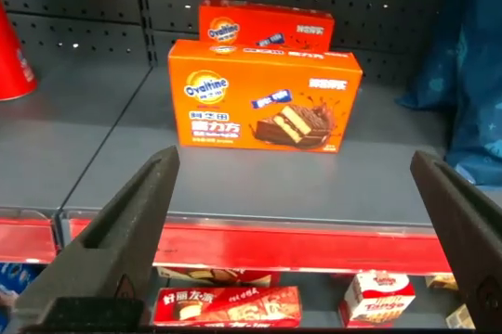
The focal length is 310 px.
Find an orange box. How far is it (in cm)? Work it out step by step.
Position in the image: (263, 98)
Opposite edges: (172, 92), (352, 101)
Apparent span = √((352 - 172)² + (101 - 92)²) = 180 px
True span ≈ 17.3 cm
Distance from the camera = focal length × true span / apparent span = 310 × 17.3 / 180 = 29.8 cm
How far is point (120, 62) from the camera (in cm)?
45.8
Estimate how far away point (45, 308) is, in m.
0.061
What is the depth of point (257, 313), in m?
0.503
